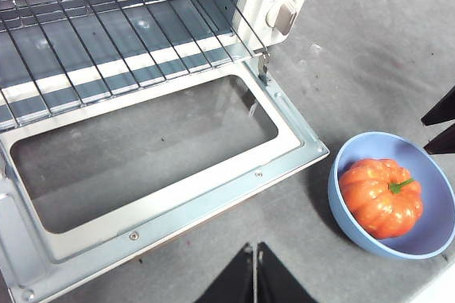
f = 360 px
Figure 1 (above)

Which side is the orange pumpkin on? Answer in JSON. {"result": "right"}
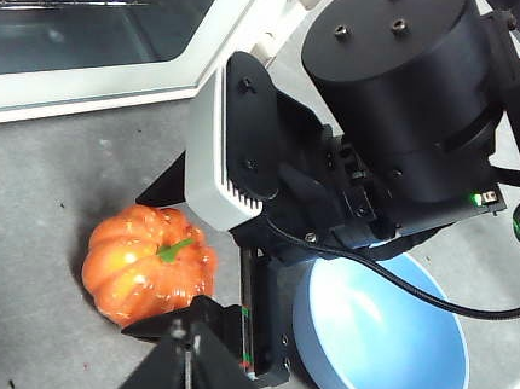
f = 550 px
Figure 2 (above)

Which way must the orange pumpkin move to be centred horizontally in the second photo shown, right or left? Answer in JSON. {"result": "right"}
